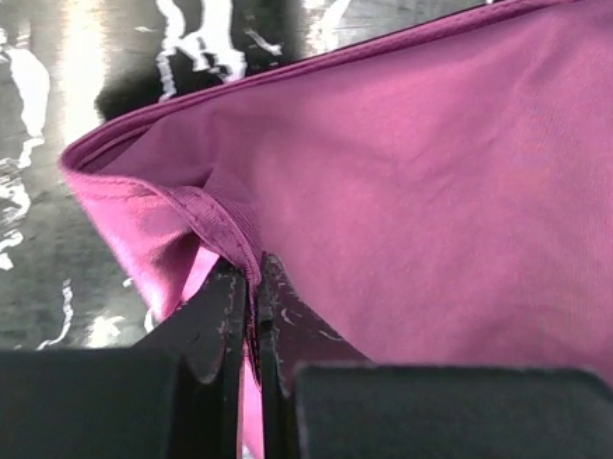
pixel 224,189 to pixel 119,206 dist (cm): 3.6
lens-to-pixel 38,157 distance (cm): 17.0
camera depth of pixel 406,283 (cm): 21.7
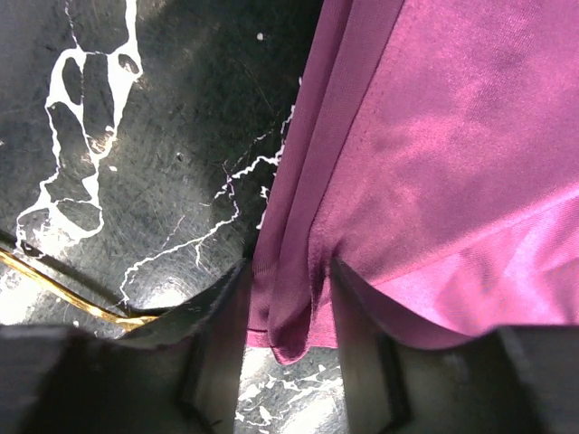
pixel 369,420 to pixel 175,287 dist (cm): 11.0
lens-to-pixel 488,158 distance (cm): 13.2
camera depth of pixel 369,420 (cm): 7.1
